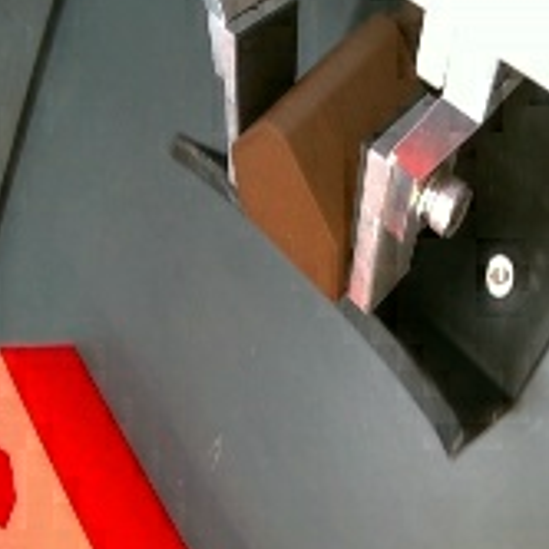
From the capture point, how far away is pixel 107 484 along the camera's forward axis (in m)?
0.27

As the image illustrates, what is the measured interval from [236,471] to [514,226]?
0.15 m

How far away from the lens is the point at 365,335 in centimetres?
15.7

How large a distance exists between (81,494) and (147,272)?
0.315ft

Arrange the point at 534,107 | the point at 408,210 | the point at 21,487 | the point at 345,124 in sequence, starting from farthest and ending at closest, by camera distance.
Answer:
the point at 21,487 → the point at 534,107 → the point at 345,124 → the point at 408,210

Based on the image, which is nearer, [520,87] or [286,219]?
[286,219]

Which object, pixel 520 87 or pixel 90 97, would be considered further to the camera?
pixel 90 97

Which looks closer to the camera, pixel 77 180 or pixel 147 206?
pixel 147 206

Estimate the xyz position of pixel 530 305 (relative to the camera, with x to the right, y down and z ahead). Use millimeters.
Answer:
(89, 8, 178)

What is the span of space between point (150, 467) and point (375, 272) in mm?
205

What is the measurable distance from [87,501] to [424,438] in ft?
0.55

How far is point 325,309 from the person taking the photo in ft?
0.76

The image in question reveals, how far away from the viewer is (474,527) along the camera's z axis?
0.19 m

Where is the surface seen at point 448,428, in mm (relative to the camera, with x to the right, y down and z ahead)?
(44, 29, 129)

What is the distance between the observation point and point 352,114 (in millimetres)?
136

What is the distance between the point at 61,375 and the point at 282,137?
232 mm

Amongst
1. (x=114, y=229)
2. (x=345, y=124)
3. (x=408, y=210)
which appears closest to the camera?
(x=408, y=210)

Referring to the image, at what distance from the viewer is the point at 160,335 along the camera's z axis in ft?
0.95

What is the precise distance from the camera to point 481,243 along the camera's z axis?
7.42 inches

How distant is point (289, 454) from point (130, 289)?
0.13 m

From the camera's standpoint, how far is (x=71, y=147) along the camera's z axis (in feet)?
1.12

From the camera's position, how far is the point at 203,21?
11.05 inches

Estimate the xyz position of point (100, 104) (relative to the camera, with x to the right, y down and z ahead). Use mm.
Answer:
(-107, -79, 326)
